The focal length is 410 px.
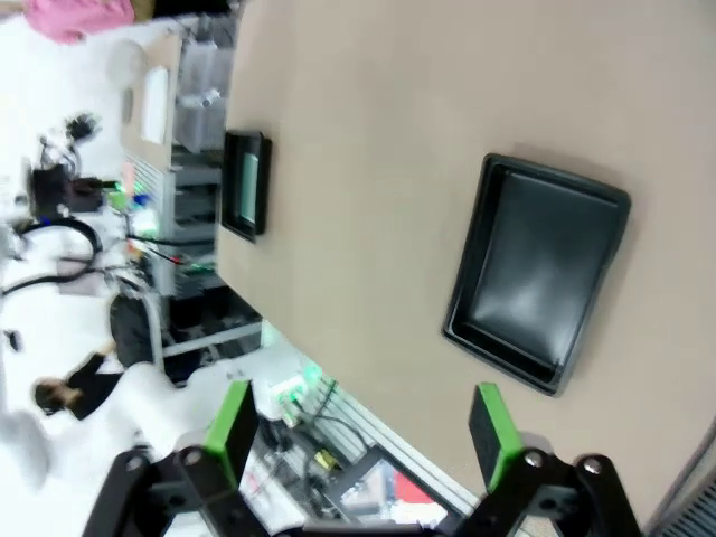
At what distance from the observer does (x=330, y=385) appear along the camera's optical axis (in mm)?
847

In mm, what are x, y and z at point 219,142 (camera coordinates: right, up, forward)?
(-682, 675, 1811)

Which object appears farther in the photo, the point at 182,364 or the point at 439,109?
the point at 182,364

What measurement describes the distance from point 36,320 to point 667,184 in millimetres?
3366

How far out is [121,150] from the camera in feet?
8.284

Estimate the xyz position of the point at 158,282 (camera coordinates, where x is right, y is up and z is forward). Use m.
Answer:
(-0.963, -0.014, 1.762)

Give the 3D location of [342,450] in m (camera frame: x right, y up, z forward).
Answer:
(-0.035, -0.390, 0.858)

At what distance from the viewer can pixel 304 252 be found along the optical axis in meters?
0.610

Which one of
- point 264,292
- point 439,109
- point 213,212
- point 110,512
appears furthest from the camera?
point 213,212

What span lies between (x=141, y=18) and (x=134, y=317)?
5.764 feet

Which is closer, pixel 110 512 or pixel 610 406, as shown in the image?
pixel 110 512

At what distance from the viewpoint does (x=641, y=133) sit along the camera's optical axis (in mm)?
255

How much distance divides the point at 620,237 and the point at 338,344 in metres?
0.417

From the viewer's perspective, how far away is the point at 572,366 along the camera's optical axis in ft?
1.031

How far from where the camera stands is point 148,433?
658mm

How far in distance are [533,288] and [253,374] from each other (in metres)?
0.655

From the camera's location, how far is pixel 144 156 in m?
1.708

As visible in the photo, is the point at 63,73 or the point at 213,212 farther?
the point at 63,73

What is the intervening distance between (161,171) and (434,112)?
1.494 m

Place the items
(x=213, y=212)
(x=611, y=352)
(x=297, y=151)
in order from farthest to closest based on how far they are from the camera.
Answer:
1. (x=213, y=212)
2. (x=297, y=151)
3. (x=611, y=352)

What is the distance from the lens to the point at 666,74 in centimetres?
22.3

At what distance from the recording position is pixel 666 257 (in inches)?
10.20

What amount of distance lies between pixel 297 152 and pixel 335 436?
0.626m
